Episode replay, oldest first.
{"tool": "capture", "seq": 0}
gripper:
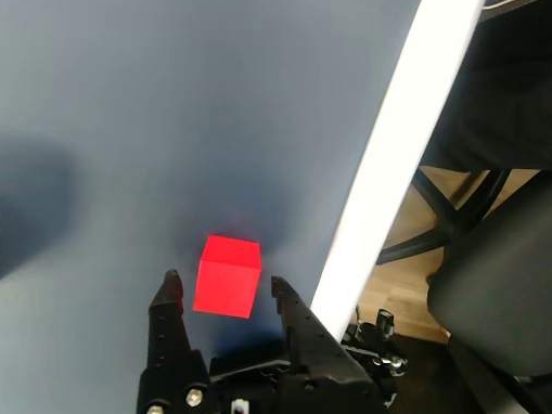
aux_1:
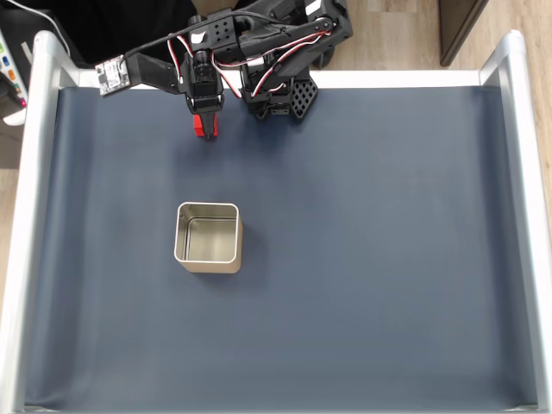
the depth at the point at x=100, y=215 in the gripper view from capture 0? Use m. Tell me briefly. Somewhere near 0.154 m.
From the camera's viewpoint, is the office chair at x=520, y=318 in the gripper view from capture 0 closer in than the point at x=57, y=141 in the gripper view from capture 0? No
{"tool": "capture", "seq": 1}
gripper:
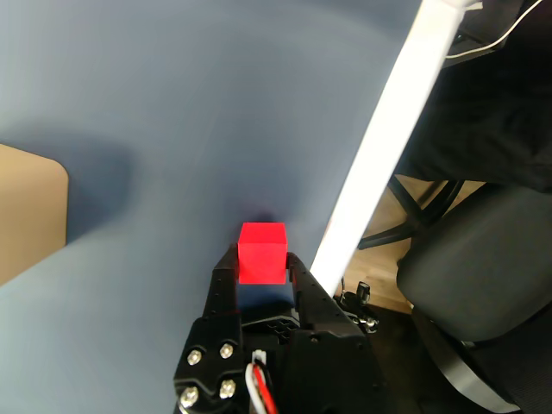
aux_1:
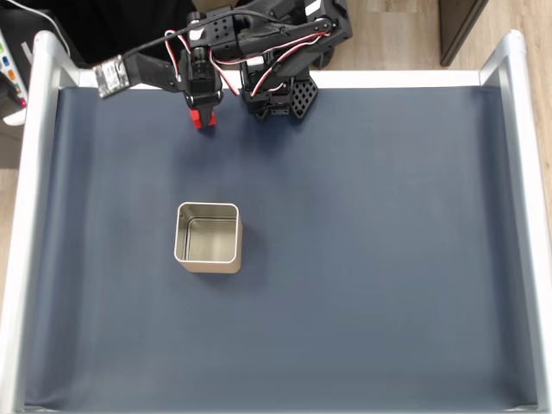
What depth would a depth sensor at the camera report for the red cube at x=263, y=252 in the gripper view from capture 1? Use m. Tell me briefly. 0.136 m or so.
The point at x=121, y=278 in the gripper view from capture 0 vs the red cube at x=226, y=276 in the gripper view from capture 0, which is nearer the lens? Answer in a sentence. The red cube at x=226, y=276 in the gripper view from capture 0 is closest.
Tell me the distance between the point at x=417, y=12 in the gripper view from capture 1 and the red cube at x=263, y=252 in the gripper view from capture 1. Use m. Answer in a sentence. My estimate is 0.204 m.
